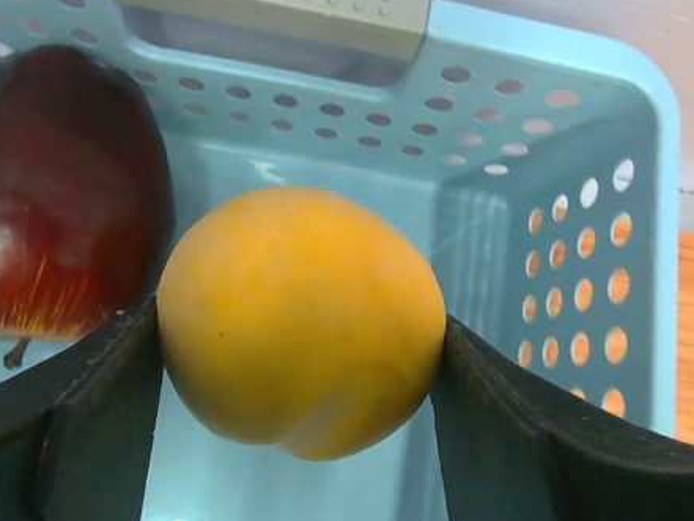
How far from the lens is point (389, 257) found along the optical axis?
0.121 meters

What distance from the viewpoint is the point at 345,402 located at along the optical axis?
11.6cm

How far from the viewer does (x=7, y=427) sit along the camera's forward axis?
0.072 meters

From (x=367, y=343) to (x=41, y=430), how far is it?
0.058m

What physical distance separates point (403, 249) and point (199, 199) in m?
0.113

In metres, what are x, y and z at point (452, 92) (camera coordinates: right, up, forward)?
(0.029, 0.047, 0.173)

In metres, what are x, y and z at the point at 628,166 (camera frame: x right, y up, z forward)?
(0.074, 0.025, 0.166)

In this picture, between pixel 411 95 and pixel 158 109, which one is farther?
pixel 158 109

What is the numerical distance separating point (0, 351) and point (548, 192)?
0.188m

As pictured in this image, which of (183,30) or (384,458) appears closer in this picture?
(183,30)

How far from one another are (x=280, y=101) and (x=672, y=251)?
0.116m

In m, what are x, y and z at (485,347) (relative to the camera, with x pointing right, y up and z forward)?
(0.026, -0.016, 0.120)

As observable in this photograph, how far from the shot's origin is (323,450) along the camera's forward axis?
125mm

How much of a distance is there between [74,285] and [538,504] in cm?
11.2

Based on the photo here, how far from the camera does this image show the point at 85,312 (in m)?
0.146

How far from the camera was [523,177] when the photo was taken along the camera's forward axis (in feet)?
0.687

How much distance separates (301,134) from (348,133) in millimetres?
17

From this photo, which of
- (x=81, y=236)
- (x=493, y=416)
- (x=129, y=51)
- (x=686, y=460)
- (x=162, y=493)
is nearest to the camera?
(x=686, y=460)

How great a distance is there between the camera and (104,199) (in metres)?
0.149

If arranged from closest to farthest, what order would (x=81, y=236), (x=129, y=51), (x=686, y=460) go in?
1. (x=686, y=460)
2. (x=81, y=236)
3. (x=129, y=51)

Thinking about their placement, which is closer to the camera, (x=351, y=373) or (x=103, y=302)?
(x=351, y=373)

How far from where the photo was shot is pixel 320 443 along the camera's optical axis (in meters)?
0.122

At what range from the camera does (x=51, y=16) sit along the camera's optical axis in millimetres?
157
